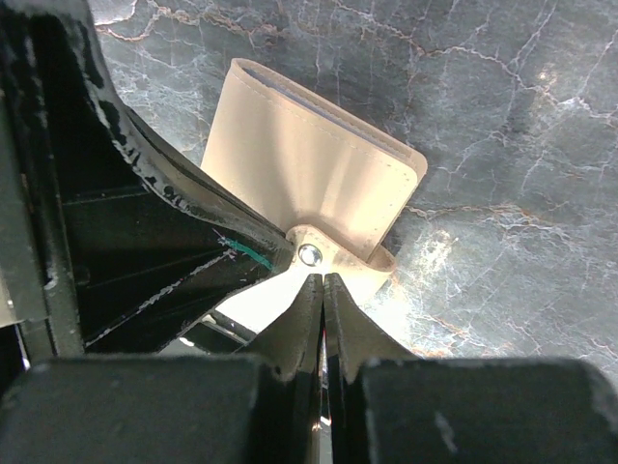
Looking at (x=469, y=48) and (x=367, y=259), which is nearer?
(x=469, y=48)

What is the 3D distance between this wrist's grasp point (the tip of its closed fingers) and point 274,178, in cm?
4.1

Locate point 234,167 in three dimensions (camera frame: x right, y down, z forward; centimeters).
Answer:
(-2.8, -2.4, 15.8)

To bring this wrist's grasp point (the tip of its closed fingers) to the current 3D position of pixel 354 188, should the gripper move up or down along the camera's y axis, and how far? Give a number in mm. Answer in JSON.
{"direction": "up", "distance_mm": 32}

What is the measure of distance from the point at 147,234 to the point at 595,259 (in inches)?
5.67

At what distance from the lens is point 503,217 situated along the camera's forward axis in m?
0.145

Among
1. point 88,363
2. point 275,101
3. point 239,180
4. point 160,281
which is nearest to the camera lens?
point 88,363

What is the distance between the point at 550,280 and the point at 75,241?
0.152m

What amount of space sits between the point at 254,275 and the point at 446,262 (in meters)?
0.075

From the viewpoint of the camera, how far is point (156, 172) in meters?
0.086

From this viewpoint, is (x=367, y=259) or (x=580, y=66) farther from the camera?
(x=367, y=259)

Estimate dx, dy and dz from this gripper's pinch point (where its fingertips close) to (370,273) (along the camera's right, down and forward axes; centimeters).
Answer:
(1.6, -0.3, 0.0)

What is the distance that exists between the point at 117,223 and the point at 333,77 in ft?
0.289

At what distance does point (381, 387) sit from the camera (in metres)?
0.032

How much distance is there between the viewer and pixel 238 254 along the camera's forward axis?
0.437ft

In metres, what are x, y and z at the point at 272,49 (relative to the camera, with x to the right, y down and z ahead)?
(-0.013, -0.065, 0.148)

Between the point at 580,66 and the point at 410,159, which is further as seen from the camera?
the point at 410,159

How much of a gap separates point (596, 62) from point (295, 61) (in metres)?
0.093

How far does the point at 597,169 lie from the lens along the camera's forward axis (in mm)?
127

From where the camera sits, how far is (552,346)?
16.1 centimetres

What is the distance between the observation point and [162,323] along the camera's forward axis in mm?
122

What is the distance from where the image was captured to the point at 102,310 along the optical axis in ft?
0.345

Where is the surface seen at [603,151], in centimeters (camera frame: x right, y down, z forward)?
(9.1, -2.5, 12.4)

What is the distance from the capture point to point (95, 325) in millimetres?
104

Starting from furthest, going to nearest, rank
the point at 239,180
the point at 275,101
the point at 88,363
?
the point at 239,180, the point at 275,101, the point at 88,363

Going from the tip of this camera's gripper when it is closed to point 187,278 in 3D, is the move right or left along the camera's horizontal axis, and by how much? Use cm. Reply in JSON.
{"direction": "left", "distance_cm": 4.1}

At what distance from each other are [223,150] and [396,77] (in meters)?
0.068
